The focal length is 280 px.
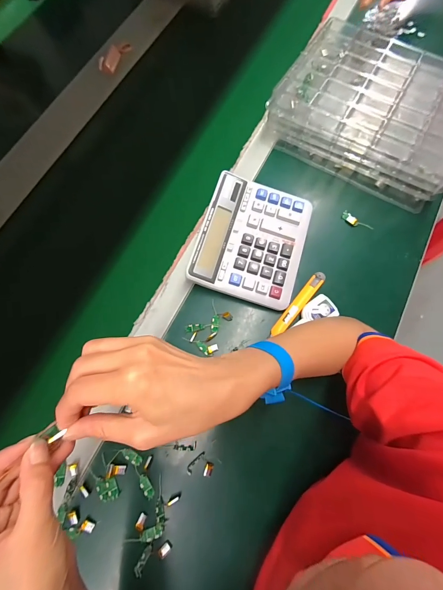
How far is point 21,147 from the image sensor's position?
546mm

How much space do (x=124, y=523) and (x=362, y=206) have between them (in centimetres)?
56.9

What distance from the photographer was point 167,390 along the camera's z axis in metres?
0.189

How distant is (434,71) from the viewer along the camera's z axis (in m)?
0.470

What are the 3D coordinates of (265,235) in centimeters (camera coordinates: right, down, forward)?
(6.8, -9.1, 43.4)

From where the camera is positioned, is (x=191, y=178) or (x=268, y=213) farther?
(x=191, y=178)

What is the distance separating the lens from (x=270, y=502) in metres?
0.355

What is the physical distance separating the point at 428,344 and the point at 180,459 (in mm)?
1129

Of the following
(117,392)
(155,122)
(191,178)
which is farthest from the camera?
(155,122)

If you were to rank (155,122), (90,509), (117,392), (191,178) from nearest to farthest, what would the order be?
(117,392) → (90,509) → (191,178) → (155,122)

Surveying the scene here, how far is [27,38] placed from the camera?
5.221 ft

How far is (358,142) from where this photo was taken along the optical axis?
0.440 meters

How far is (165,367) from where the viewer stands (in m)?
0.196

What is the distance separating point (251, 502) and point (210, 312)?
0.823 ft

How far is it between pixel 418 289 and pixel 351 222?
0.875 metres

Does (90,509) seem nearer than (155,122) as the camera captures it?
Yes

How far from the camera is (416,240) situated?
0.447 meters

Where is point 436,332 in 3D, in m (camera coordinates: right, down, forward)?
(0.835, 0.144, 1.097)

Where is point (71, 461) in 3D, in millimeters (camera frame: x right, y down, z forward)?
(-196, 217, 368)

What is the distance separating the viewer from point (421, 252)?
0.444 metres

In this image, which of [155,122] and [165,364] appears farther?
[155,122]

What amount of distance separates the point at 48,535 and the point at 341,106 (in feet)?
1.994

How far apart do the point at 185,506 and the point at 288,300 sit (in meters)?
0.300
